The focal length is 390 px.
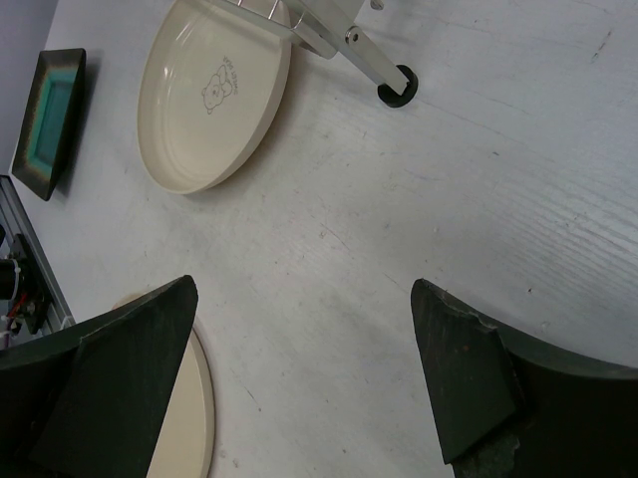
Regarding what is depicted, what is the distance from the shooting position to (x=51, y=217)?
580mm

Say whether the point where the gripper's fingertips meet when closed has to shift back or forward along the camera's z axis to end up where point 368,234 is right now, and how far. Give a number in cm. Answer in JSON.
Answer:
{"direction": "forward", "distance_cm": 8.7}

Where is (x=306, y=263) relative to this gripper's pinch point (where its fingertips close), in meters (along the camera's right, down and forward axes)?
(-0.002, -0.004, 0.114)

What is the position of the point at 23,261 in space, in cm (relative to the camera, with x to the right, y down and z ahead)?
(-46.2, 2.6, 60.3)

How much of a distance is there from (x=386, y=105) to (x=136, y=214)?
0.302m

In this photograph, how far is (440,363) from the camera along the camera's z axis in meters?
0.116

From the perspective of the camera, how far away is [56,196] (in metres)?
0.574

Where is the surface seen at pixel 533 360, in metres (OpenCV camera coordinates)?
(0.041, 0.022, 0.074)

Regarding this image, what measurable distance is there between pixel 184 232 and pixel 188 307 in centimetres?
22.9

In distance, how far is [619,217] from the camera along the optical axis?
16.2cm

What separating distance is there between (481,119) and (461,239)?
0.063 meters

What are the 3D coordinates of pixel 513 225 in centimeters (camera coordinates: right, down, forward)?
(9.3, -0.9, 18.7)

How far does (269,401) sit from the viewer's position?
27.1 centimetres

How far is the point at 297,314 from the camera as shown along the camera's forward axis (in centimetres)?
26.4

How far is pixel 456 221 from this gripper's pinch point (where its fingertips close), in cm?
9.9

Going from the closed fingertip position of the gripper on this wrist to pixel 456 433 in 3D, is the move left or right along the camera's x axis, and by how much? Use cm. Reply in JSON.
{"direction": "right", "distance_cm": 4.3}

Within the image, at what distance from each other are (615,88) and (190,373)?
329mm

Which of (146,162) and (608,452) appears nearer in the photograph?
(608,452)

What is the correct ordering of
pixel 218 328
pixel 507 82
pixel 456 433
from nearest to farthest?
pixel 456 433, pixel 507 82, pixel 218 328

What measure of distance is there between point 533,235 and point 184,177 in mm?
281

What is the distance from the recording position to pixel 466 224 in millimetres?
201

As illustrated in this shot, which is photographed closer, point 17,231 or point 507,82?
point 507,82

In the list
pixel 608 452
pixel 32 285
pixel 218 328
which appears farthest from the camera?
pixel 32 285

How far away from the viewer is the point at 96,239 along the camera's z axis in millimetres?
473

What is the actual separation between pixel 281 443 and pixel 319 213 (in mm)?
157

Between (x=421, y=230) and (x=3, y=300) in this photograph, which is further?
(x=3, y=300)

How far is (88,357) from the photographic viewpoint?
81 mm
